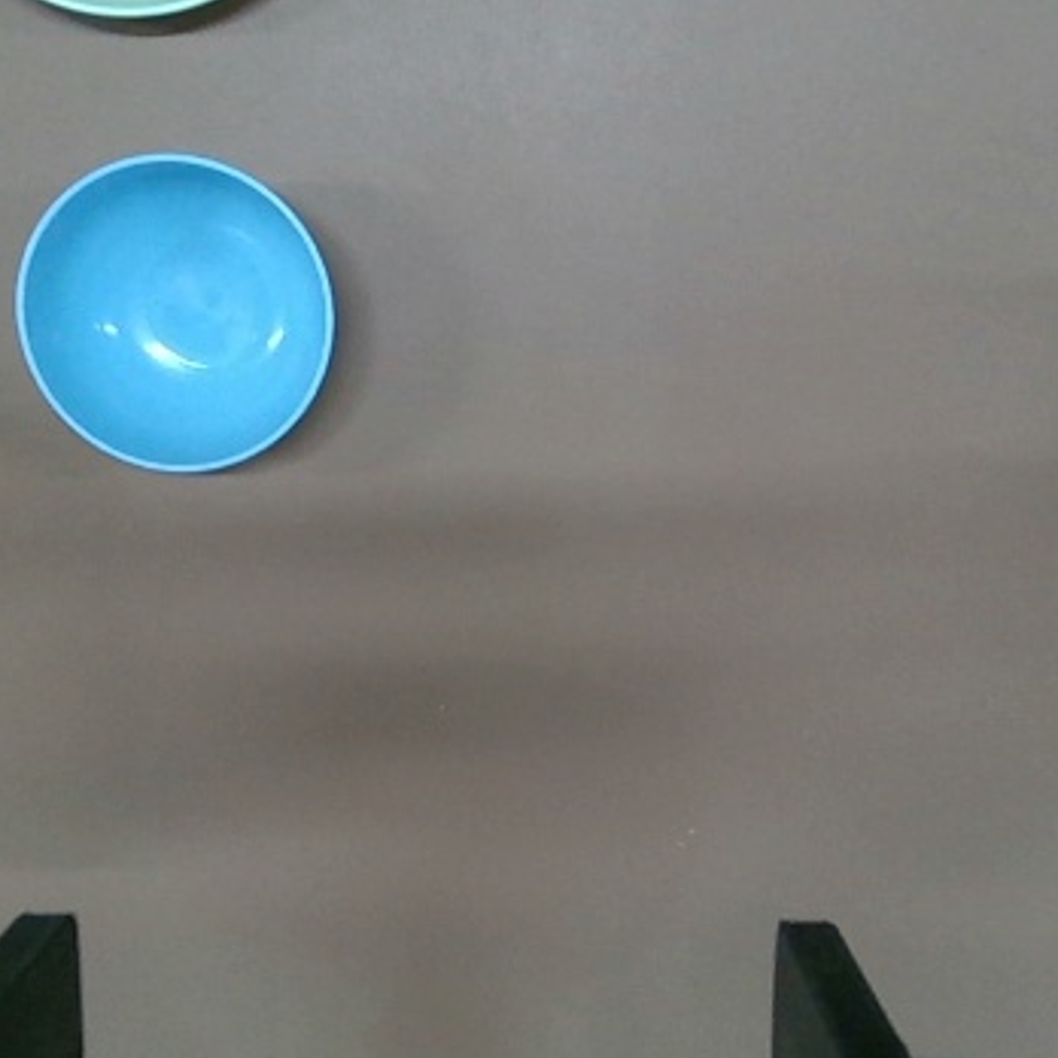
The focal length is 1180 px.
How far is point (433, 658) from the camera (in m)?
0.591
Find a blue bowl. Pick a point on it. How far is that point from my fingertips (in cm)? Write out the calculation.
Where the fingertips would meet: pixel (434, 945), depth ≈ 16.4 cm
Blue bowl: pixel (177, 311), depth ≈ 54.3 cm
Ahead = object depth - fingertip depth = 54.3 - 16.4 = 37.9 cm
Right of the fingertips ≈ -14.2 cm
Down from the fingertips ≈ -14.9 cm
Total distance = √(ahead² + right² + down²) = √(37.9² + (-14.2)² + (-14.9)²) = 43.1 cm
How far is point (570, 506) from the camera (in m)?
0.573
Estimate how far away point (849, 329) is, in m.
0.555
